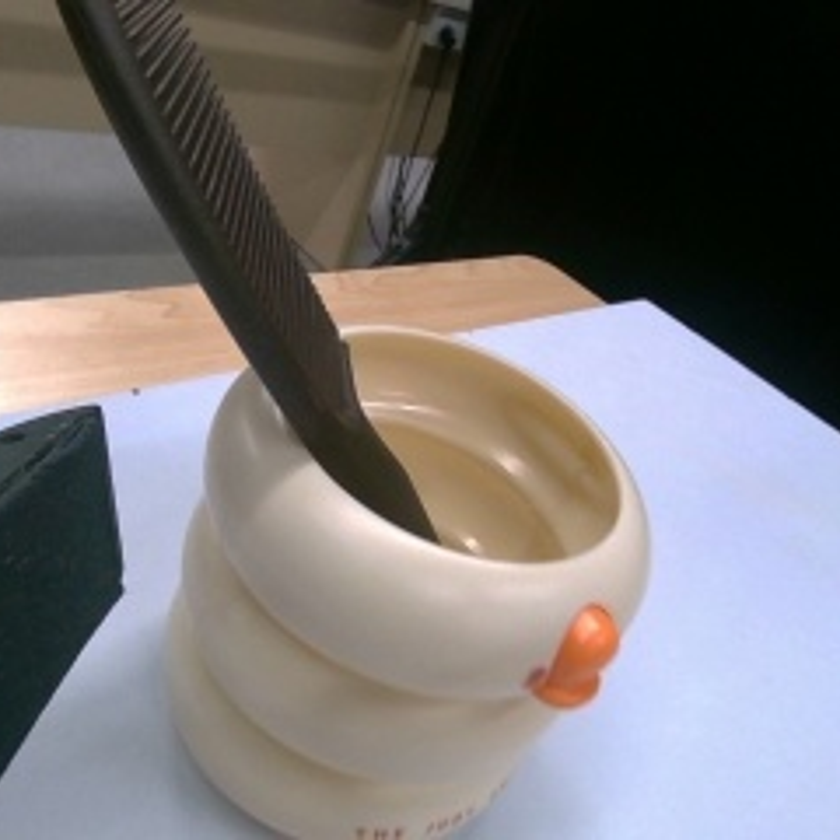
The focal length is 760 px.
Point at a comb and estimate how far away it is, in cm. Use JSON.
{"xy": [138, 71], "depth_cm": 10.4}
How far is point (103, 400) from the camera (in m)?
0.29
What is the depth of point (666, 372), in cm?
46.9
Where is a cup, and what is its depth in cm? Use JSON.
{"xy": [386, 656], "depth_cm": 14.1}
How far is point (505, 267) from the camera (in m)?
0.58
